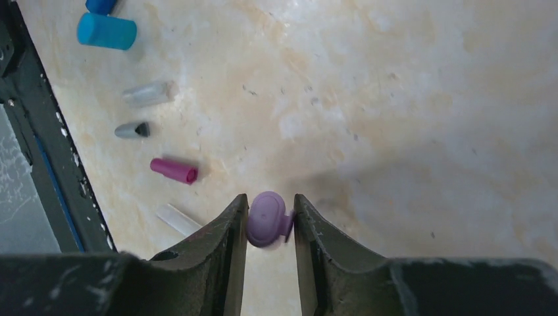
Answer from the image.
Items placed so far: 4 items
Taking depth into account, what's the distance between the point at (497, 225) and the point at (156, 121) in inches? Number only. 8.5
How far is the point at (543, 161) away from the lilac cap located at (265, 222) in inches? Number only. 4.3
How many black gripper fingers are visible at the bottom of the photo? There are two black gripper fingers visible.
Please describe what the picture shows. A black gripper holds a small lilac object above a pale, mottled surface, with several small cylindrical items of various colours lying to the left.
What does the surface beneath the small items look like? The surface is pale beige with a mottled, stone-like pattern.
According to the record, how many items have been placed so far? 4 items
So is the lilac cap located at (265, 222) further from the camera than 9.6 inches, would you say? No
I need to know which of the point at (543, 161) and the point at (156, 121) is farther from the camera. point at (156, 121)
